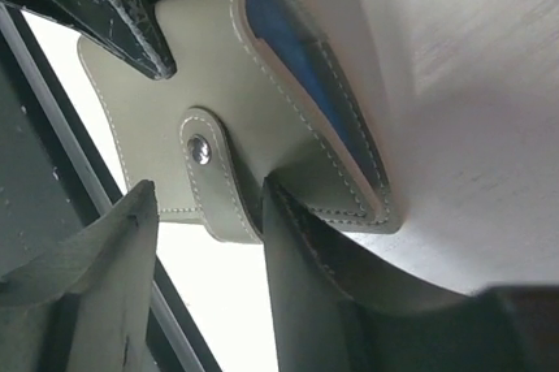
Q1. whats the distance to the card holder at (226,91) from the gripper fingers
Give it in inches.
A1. about 1.2 in

